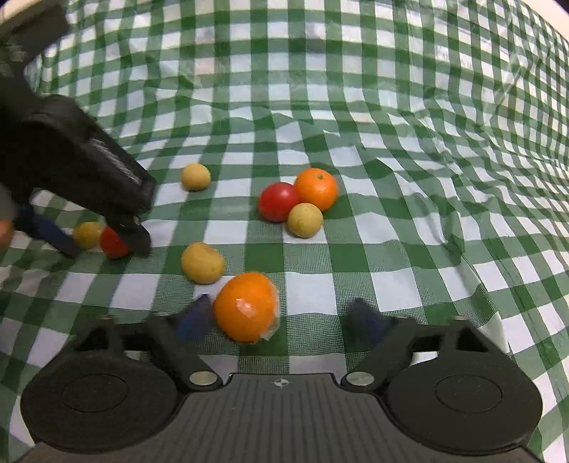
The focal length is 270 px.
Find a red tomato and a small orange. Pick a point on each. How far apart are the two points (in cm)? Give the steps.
Red tomato: pixel (277, 198), depth ≈ 20.3 cm
Small orange: pixel (317, 187), depth ≈ 20.9 cm
Offset across the image ≈ 3.3 cm
Depth offset = 20.9 - 20.3 = 0.6 cm
Straight-line distance = √(offset across the image² + depth offset²) = √(3.3² + 0.6²) = 3.4 cm
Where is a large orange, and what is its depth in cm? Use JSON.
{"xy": [245, 306], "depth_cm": 13.0}
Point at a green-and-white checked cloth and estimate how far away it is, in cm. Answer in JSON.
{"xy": [433, 108], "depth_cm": 37.1}
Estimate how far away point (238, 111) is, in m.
0.352
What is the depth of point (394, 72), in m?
0.362
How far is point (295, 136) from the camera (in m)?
0.319
